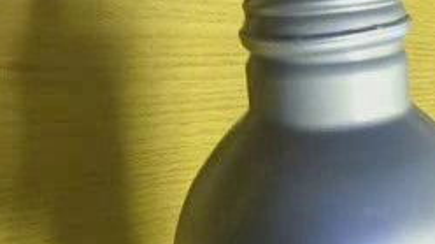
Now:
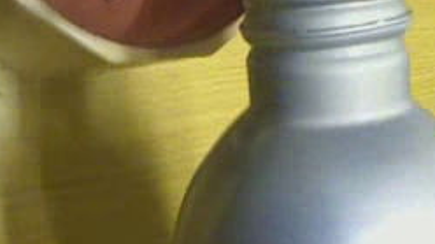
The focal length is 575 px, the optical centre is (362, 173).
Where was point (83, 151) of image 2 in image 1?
[50, 37]
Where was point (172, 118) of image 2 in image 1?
[152, 19]
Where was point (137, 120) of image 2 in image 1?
[113, 11]
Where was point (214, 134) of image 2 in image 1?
[182, 48]
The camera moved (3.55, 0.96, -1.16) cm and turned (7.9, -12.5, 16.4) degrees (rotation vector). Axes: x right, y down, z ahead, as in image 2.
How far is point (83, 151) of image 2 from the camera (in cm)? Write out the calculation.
Same point in image 1: (50, 37)
Lens distortion: too large to triangulate
Estimated depth ≈ 22.9 cm
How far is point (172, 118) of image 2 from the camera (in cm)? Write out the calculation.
Same point in image 1: (152, 19)
Lens distortion: too large to triangulate
Estimated depth ≈ 25.5 cm
